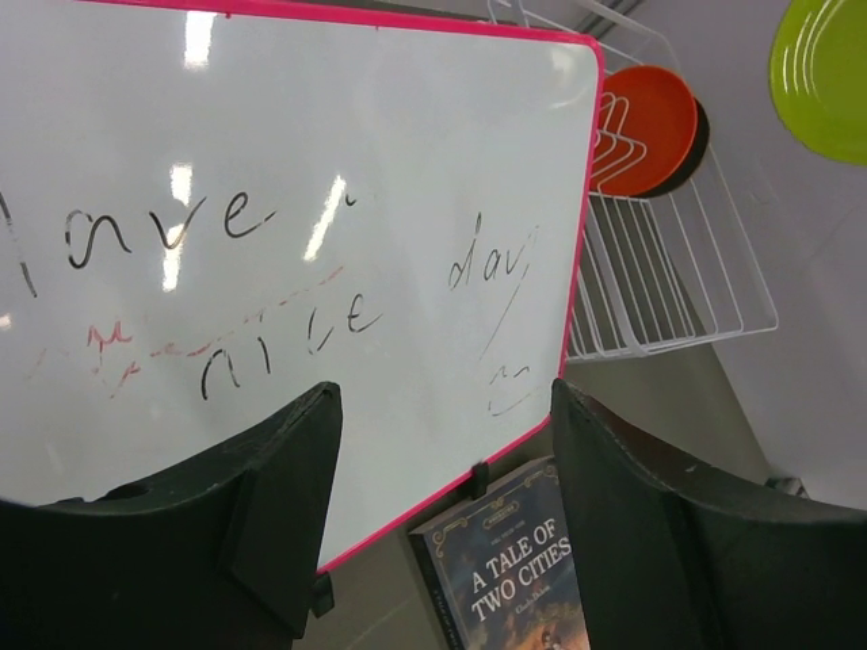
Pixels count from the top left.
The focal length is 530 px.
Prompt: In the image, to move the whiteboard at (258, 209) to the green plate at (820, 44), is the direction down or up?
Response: up

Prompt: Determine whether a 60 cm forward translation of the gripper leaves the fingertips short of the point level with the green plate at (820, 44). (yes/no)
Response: no

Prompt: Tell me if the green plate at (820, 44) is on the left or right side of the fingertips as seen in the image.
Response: right

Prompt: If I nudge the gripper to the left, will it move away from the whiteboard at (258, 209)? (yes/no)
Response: no

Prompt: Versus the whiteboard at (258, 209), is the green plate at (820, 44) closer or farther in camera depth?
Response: farther

